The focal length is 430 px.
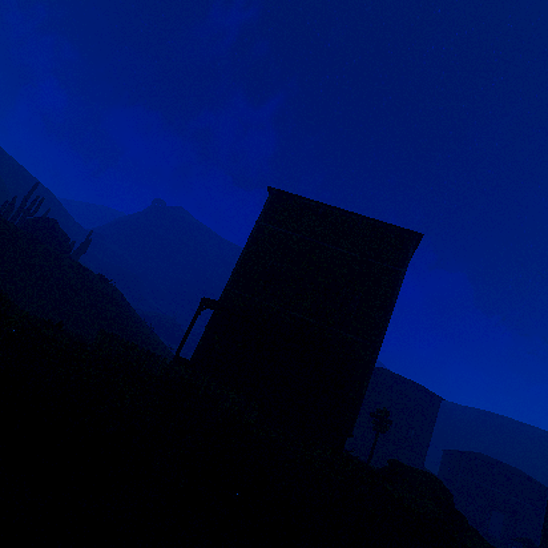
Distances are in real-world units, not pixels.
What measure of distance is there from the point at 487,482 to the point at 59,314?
1719 inches

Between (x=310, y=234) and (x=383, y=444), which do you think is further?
(x=383, y=444)

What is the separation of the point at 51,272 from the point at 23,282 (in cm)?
376

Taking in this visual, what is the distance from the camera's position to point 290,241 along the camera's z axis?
22.3 meters

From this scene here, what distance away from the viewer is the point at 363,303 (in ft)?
68.3

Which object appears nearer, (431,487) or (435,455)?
(431,487)

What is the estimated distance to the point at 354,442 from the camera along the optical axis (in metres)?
44.3

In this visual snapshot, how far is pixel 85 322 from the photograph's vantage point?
31338 mm

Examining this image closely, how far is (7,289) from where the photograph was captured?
26.9 m

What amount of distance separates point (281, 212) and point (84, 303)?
19194 millimetres

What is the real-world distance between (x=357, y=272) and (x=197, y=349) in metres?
8.74

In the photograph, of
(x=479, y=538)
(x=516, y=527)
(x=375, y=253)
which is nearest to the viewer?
(x=479, y=538)

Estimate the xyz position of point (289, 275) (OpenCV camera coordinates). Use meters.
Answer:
(0.78, 0.07, 21.66)

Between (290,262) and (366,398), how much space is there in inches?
1124

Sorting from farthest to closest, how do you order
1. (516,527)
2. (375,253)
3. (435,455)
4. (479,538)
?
(435,455) > (516,527) > (375,253) > (479,538)

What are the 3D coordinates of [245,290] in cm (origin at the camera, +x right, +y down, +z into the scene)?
(-144, 81, 2162)

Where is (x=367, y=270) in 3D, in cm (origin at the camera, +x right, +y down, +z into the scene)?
(466, -20, 2136)

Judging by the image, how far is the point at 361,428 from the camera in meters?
44.6

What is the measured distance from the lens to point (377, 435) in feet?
83.8

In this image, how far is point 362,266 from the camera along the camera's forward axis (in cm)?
2145

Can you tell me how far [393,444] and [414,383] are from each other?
6.78 m

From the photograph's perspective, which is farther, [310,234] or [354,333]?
[310,234]

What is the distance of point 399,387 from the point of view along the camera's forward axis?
151 feet
